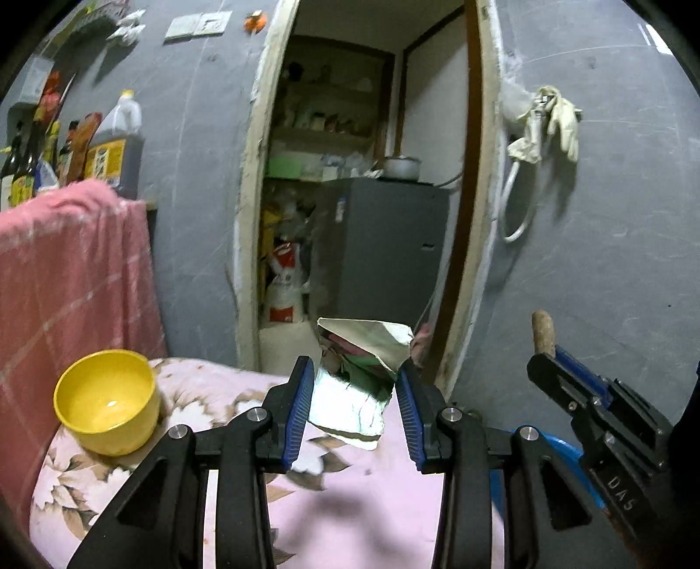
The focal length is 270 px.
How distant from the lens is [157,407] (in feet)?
0.69

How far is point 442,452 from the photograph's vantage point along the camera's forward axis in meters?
0.07

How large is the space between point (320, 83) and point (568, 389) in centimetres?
213.7

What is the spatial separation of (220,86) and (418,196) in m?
0.88

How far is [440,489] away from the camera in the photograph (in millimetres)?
199

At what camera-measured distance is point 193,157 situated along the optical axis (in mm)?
478

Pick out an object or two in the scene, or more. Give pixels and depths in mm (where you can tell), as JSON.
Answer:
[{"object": "pink flowered table", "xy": [350, 493], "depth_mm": 195}, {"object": "grey fridge", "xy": [384, 250], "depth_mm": 1099}, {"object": "yellow bowl", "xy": [107, 408]}, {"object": "pink cloth", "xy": [66, 284]}, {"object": "crumpled silvery foil wrapper", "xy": [356, 377], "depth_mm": 115}, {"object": "stub", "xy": [543, 331], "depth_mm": 131}]

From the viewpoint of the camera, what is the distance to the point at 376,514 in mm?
175

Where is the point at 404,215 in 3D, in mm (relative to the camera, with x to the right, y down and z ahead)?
(224, -336, 1079)

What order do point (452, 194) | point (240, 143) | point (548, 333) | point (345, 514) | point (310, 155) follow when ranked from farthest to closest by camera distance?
1. point (310, 155)
2. point (452, 194)
3. point (240, 143)
4. point (345, 514)
5. point (548, 333)

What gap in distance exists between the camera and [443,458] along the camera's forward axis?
0.06 metres

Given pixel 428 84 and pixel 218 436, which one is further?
pixel 428 84

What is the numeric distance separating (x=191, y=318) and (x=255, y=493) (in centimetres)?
67.5

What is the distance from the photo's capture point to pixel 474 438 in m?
0.07

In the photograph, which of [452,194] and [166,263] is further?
[452,194]

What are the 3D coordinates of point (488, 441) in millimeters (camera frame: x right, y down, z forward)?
(44, 47, 69)

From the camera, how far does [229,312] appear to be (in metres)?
0.64

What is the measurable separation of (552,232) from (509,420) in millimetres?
651
